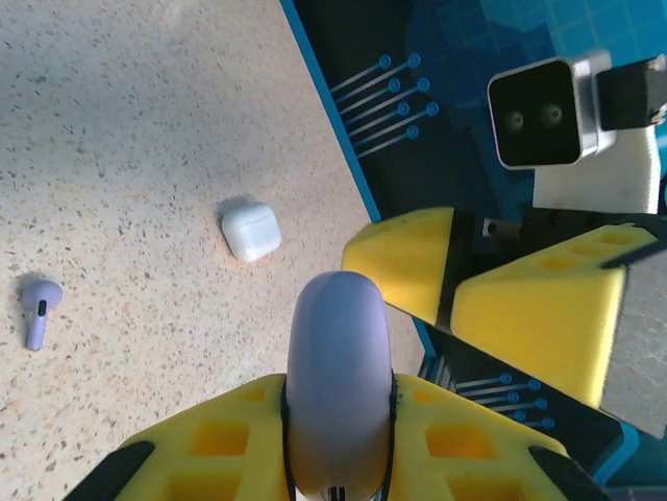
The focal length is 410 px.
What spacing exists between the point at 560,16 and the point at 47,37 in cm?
54.7

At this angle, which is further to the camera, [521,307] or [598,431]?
[598,431]

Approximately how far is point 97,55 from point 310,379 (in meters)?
0.298

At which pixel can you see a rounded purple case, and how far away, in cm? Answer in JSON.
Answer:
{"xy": [339, 344], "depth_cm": 7.2}

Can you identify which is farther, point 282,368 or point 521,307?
point 282,368

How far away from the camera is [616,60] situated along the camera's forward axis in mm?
492

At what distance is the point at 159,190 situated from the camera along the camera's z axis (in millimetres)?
285

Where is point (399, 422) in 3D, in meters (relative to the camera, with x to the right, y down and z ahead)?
(0.011, 0.029, 0.068)

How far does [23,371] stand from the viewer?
186mm

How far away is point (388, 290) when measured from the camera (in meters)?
0.182

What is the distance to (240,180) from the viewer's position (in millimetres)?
366

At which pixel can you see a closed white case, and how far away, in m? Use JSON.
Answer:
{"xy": [250, 230], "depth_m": 0.325}

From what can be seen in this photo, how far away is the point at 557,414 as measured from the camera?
2.134ft

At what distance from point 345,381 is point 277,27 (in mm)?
559

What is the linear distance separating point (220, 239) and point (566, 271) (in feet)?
0.872

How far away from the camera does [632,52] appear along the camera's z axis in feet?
1.587

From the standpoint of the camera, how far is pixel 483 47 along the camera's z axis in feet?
1.777

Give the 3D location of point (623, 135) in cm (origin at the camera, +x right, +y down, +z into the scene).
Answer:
(11.4, -4.5, 15.8)

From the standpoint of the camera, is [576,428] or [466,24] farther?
[576,428]
